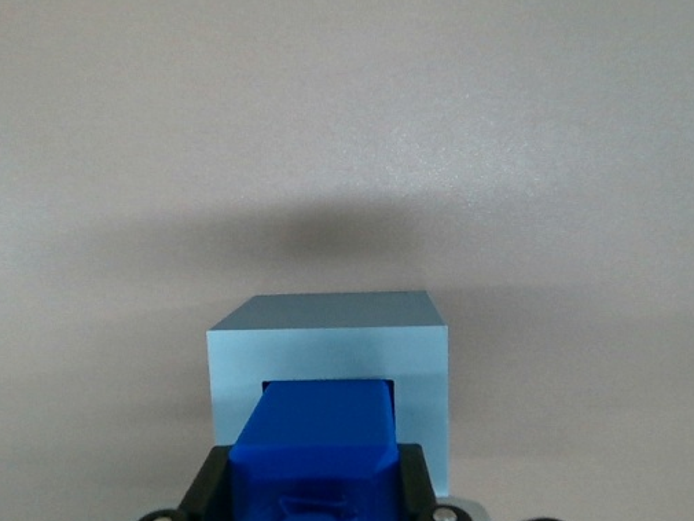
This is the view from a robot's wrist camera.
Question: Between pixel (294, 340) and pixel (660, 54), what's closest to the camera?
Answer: Pixel (294, 340) is the nearer one.

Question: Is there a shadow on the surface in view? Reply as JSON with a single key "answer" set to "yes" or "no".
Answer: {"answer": "yes"}

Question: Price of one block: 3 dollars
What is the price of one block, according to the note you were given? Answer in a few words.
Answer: 3 dollars

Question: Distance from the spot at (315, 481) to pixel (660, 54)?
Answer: 25.8 cm

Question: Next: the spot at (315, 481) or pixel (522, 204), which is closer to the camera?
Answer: The spot at (315, 481).

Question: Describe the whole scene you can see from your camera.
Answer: A light blue, box-shaped object sits against a plain greyish-beige surface, with a bright blue part and black pieces in front of it at the bottom of the view. Soft shadows fall on the surface around the box, and the rest of it is empty.

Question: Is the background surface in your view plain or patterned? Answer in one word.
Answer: Plain

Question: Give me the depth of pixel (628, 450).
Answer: Its depth is about 27.5 cm.

